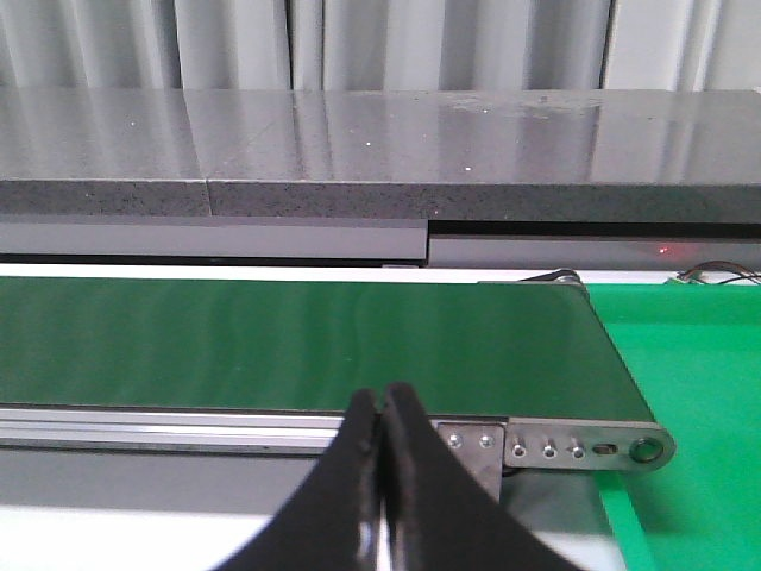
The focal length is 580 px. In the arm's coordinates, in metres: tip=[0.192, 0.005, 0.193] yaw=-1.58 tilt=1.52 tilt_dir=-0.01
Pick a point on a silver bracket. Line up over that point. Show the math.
Silver bracket: at (477, 443)
Going straight down, the gripper lands: below the picture
Error right in the picture ≈ 0.047 m
Error up in the picture ≈ 0.145 m
Picture right, in the arm's axes = (cos(yaw), sin(yaw)) = (cos(-1.58), sin(-1.58)) = (-0.009, -1.000)
Picture up, in the arm's axes = (-sin(yaw), cos(yaw)) = (1.000, -0.009)
Move = error right · picture right + error up · picture up = 0.047 · (-0.009, -1.000) + 0.145 · (1.000, -0.009) = (0.145, -0.048) m
Goal = tip + move = (0.192, 0.005) + (0.145, -0.048) = (0.337, -0.043) m
Distance to move = √(0.145² + (-0.048)²) = 0.153 m
Lined up to begin with (within 0.02 m)? 0.153 ≥ 0.02, so no
